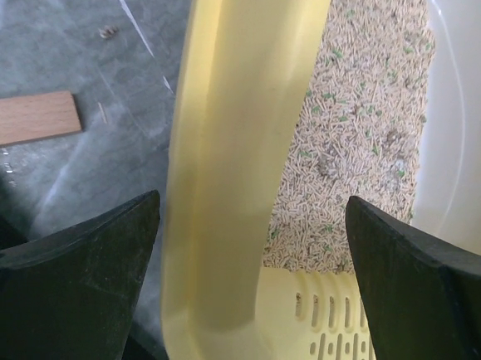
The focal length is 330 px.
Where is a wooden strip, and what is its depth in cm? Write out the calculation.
Location: (37, 117)
Opposite edges: (34, 95), (41, 139)
Span in pixels = sqrt((41 - 34)^2 + (139 - 95)^2) = 45 px
Real span: about 2.5 cm
Distance from the camera = focal length * real span / span in pixels = 330 * 2.5 / 45 = 18.3 cm
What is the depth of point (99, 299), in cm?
9.6
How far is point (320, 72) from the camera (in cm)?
26.4
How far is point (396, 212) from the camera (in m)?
0.31
